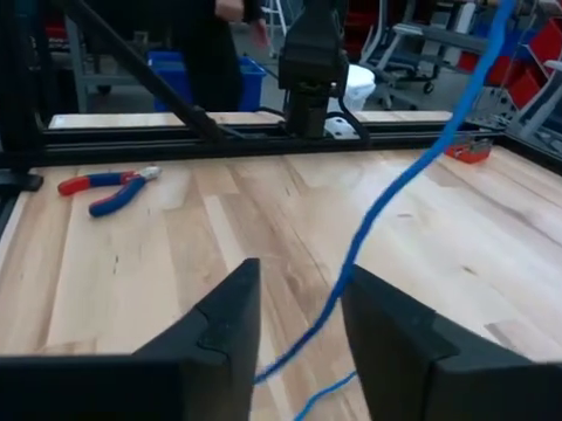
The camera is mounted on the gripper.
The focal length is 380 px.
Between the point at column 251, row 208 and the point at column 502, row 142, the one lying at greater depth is the point at column 502, row 142.
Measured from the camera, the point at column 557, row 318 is 0.31m away.
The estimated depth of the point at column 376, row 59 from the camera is 3.37m.
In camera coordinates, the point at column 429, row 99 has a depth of 3.63m.
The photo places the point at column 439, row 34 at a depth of 3.20m.
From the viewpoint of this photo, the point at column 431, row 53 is 3.72m away.
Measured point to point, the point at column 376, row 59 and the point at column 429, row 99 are 0.68m apart.
